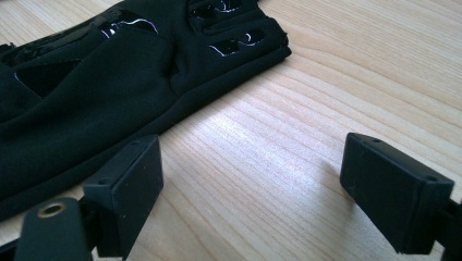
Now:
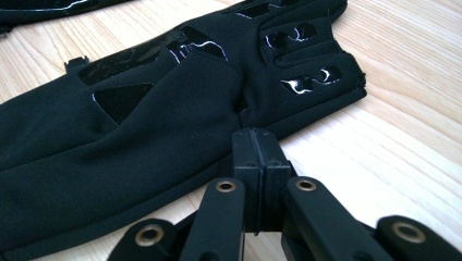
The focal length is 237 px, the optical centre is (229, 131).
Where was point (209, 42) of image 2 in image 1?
[140, 20]
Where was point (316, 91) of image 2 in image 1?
[242, 52]
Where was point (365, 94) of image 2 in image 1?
[290, 52]
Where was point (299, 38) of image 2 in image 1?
[226, 9]
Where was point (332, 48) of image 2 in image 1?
[257, 15]
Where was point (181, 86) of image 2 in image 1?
[112, 60]
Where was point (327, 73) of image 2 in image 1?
[251, 35]
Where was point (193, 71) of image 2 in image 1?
[124, 45]
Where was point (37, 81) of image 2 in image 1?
out of view
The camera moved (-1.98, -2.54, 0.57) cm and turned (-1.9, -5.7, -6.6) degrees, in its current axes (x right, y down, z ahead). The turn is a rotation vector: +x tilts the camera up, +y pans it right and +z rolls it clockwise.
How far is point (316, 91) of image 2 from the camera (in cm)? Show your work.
Same point in image 1: (242, 52)
Lens distortion: small
With the camera's turn undone = (242, 52) rotated by (1.9, 5.7, 6.6) degrees = (276, 46)
Disparity in y = 46 - 91 = -45 px
Pixels from centre = 46 - 131 = -85 px
Depth = (focal length * move down - pixels from centre * move ahead) / disparity = (237 * (-2.54) - (-85) * 0.57) / (-45) = (-601.98 - (-48.45)) / (-45) = -553.53 / (-45) = 12.3 cm
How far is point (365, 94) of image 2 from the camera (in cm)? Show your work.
Same point in image 1: (290, 52)
Lens distortion: small
With the camera's turn undone = (290, 52) rotated by (1.9, 5.7, 6.6) degrees = (326, 50)
Disparity in y = 50 - 94 = -44 px
Pixels from centre = 50 - 131 = -81 px
Depth = (focal length * move down - pixels from centre * move ahead) / disparity = (237 * (-2.54) - (-81) * 0.57) / (-44) = (-601.98 - (-46.17)) / (-44) = -555.81 / (-44) = 12.6 cm
